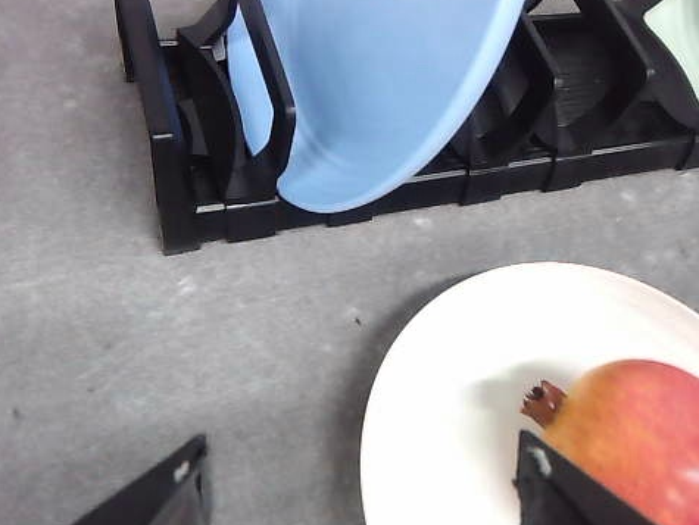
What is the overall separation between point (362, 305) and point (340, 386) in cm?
4.3

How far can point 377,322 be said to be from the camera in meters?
0.317

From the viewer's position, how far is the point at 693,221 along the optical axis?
15.15 inches

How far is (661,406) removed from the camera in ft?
0.760

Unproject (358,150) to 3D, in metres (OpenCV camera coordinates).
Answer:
(0.004, -0.049, 0.298)

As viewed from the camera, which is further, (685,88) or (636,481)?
(685,88)

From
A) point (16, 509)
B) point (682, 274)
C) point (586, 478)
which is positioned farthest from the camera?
point (682, 274)

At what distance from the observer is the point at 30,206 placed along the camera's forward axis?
1.035 ft

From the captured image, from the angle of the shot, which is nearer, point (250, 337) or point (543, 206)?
point (250, 337)

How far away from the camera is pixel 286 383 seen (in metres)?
0.294

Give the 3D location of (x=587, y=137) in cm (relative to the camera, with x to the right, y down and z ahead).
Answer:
(12.7, -6.6, 35.8)

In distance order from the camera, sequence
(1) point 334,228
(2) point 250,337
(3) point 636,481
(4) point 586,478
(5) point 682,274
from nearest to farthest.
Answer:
(4) point 586,478 < (3) point 636,481 < (2) point 250,337 < (1) point 334,228 < (5) point 682,274

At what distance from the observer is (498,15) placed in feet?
0.716

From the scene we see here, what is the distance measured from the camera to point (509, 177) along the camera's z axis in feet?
1.172

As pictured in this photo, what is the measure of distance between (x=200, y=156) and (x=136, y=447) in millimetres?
139

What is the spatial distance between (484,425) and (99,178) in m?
0.217

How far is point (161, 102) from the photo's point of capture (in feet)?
0.848

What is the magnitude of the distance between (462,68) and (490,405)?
0.150 meters

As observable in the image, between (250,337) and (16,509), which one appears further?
(250,337)

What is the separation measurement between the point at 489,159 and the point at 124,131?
186mm

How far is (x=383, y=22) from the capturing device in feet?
0.971

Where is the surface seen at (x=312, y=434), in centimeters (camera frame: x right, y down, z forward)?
(-1.6, 7.4, 28.4)

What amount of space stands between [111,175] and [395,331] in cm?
15.8
